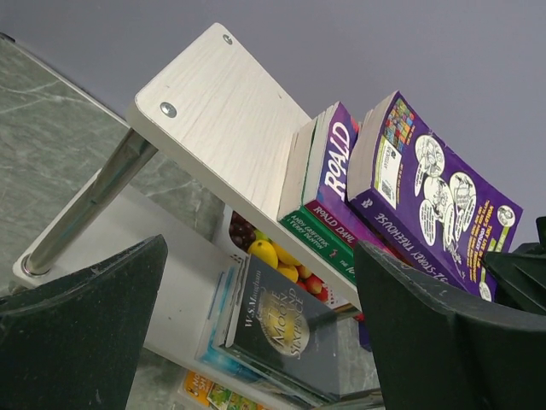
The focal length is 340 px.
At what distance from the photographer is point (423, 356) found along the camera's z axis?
0.081m

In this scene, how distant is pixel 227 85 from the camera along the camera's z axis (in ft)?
0.972

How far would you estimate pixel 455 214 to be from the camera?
316 mm

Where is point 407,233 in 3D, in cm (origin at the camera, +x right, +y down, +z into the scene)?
(10.5, 2.0, 25.9)

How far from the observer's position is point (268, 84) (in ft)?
1.185

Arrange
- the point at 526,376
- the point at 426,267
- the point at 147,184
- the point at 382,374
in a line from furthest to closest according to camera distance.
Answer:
the point at 147,184, the point at 426,267, the point at 382,374, the point at 526,376

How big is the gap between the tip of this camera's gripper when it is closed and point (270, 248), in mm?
491

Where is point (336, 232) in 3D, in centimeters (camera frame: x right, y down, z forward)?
(4.9, 1.9, 25.4)

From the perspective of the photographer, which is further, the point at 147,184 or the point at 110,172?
the point at 147,184

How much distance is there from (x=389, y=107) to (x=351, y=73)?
11.24 inches

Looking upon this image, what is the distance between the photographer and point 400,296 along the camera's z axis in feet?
0.314

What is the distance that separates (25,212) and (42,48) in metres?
0.319

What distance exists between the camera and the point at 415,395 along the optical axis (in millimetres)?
85

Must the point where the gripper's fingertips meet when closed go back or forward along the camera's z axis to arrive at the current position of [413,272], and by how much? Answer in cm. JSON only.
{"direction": "back", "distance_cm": 4.4}

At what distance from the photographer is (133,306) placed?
0.116 metres

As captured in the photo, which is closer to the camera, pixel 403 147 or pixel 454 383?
pixel 454 383

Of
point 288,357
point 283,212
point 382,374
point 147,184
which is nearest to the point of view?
point 382,374

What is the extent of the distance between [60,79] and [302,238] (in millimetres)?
593

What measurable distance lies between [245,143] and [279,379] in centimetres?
36.2

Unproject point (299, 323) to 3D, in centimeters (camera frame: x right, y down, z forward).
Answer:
(4.5, 18.4, 52.8)

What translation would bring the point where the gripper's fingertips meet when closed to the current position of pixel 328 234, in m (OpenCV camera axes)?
(0.049, 0.003, 0.106)

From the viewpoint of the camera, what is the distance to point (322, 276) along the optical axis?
11.10 inches

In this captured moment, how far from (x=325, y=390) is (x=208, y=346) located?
0.194m

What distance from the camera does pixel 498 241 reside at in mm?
338

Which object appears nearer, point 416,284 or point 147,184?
point 416,284

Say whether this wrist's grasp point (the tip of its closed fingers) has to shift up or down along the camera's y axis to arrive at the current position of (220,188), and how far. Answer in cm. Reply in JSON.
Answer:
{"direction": "up", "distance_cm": 3.1}

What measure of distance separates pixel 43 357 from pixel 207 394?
482mm
